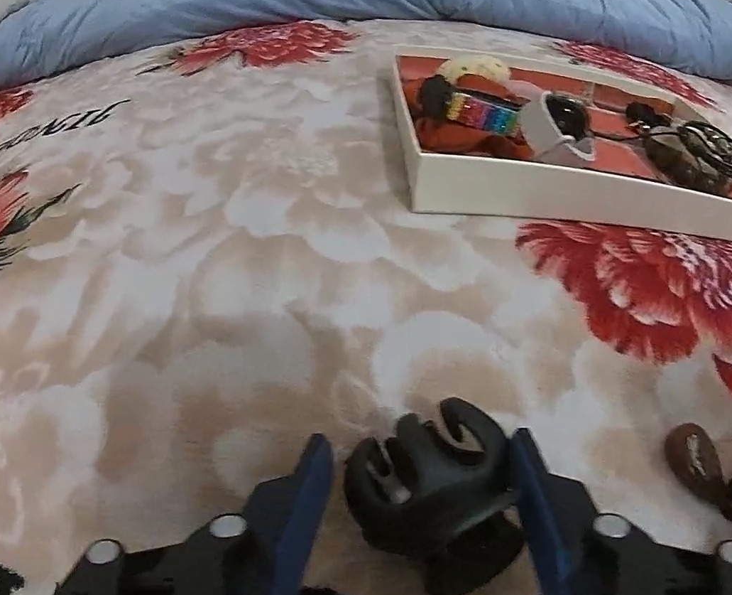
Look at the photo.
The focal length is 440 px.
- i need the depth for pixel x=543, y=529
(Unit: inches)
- 2.9 inches
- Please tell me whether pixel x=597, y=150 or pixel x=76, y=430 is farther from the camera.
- pixel x=597, y=150
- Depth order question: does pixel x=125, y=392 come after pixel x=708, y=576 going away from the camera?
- yes
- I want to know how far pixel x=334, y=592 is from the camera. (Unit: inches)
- 4.0 inches
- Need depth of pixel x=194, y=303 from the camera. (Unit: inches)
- 7.0 inches
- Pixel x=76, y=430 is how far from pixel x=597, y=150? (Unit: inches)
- 14.6 inches
